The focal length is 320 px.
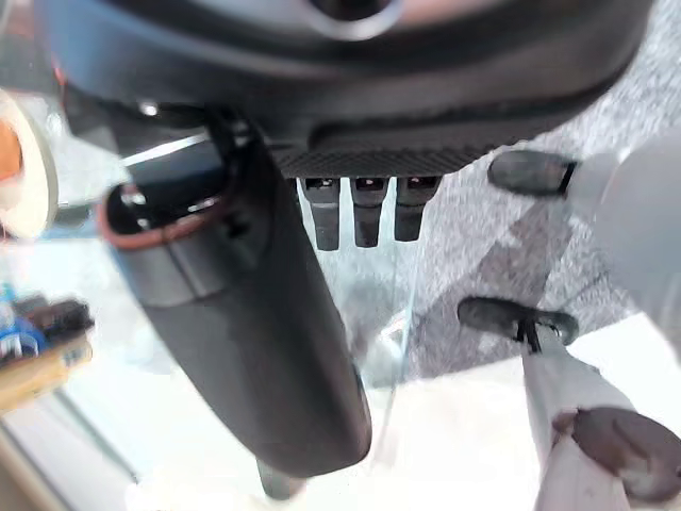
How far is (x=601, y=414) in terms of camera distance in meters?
0.272

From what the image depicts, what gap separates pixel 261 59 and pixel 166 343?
5.8 cm

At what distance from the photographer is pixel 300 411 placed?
0.082 m

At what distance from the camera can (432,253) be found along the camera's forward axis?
64.2cm

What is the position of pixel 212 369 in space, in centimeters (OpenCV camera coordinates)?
(-2.8, 2.3, 7.1)

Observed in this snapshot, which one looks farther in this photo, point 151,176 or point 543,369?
point 543,369

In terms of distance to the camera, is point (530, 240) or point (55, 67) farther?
point (530, 240)

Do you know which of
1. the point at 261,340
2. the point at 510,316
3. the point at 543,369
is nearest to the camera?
the point at 261,340

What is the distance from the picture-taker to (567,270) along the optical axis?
565mm

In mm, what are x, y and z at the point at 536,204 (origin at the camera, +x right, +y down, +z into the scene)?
(342, -107, 555)

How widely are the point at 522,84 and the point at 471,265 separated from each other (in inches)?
24.30

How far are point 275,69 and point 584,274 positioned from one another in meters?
0.673

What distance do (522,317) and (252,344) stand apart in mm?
634

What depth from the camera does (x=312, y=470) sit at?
0.099 metres

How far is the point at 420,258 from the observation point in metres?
0.653

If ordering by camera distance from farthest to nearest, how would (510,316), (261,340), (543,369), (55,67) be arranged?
(510,316), (543,369), (261,340), (55,67)

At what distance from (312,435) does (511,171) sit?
57.9cm

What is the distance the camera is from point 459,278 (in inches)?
25.02

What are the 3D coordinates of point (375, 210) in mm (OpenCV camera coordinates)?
(18, -29, 165)

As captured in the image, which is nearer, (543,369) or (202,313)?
(202,313)

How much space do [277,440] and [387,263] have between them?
1.952 ft

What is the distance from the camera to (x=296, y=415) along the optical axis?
0.082 m

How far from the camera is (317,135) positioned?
60mm
